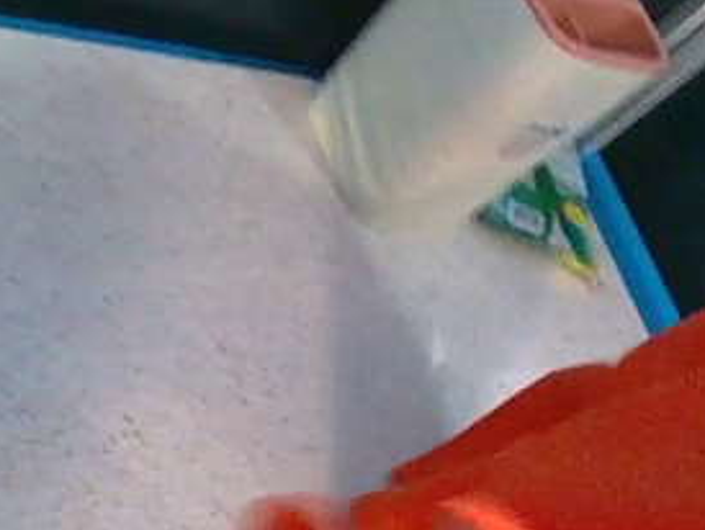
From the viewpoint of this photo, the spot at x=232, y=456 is 53.7cm away.
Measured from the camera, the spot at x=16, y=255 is 52.5cm away.
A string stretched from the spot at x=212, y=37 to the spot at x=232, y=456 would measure 31.2cm.
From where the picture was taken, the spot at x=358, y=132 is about 68.5cm away.
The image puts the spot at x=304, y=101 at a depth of 73.6cm.
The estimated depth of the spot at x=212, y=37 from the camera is 70.6cm.
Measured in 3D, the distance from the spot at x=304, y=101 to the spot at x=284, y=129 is 4.2cm.
